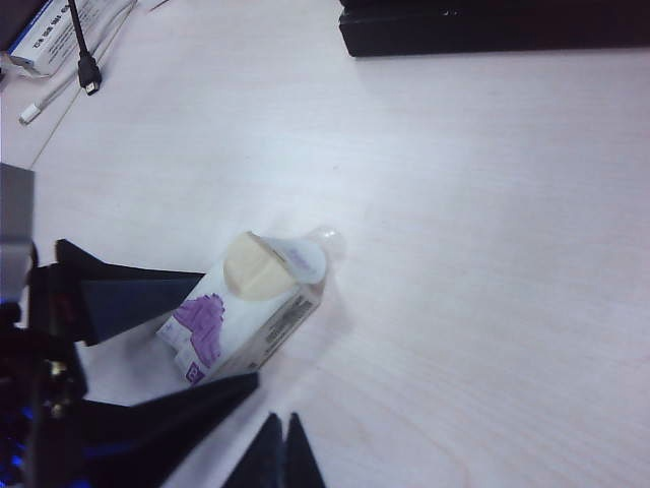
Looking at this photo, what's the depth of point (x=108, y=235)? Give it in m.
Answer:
It's 0.348 m away.
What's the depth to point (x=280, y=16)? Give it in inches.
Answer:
It's 14.6 in away.
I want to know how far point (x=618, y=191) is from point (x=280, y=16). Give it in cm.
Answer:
That's roughly 28.5 cm.
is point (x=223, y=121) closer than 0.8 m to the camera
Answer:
Yes.
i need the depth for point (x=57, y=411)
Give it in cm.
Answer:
Point (x=57, y=411) sits about 17.2 cm away.
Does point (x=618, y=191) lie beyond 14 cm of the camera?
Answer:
Yes.
